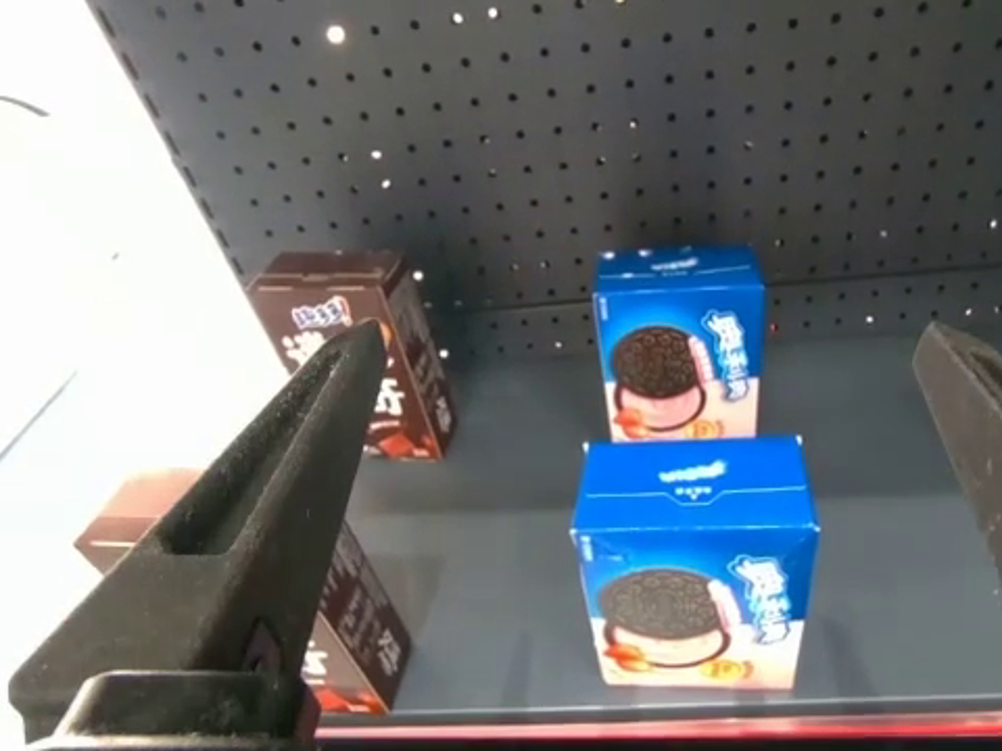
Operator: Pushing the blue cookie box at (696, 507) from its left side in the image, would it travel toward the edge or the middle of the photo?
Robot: The edge
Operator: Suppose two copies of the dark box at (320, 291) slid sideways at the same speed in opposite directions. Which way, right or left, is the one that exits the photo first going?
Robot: Left
